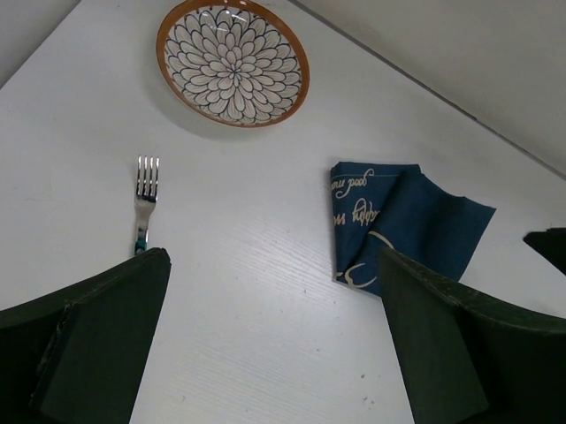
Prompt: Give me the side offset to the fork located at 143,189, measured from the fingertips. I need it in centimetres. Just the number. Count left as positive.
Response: +15.9

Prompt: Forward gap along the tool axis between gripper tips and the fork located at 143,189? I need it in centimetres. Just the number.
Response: 19.8

